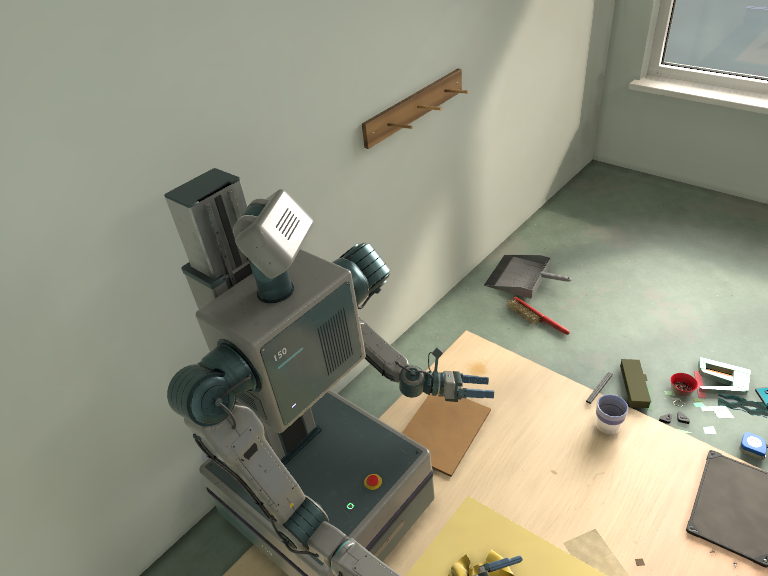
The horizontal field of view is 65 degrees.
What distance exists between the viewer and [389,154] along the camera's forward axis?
1.95 meters

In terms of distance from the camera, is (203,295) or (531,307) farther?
(531,307)

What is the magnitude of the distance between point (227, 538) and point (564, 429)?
3.687 ft

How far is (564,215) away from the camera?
2982mm

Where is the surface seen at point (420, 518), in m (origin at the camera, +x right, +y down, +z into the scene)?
(0.109, 0.689, 1.806)

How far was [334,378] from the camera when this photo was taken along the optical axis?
4.578 feet

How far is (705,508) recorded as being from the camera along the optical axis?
1.74 metres

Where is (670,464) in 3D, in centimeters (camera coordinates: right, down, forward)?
(88.8, 54.7, 187.0)

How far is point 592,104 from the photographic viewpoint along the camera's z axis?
309.9 cm

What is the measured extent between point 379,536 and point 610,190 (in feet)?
7.38

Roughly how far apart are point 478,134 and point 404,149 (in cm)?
46.5

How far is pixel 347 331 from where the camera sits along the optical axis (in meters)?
1.37

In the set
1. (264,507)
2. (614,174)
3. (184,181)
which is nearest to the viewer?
(264,507)

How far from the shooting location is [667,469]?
6.097 feet

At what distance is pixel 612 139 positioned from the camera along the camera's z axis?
3243 mm

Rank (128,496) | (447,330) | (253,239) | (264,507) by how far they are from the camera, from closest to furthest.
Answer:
(253,239) → (264,507) → (128,496) → (447,330)

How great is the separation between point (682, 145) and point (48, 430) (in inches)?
117.26

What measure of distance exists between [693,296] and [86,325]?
2219mm

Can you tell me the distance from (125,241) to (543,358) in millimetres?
1541

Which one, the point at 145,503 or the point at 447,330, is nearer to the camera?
the point at 145,503

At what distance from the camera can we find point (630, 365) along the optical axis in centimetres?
215.7

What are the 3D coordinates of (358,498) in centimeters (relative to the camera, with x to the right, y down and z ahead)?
(-6.7, 55.3, 158.6)

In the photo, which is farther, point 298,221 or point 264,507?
point 264,507
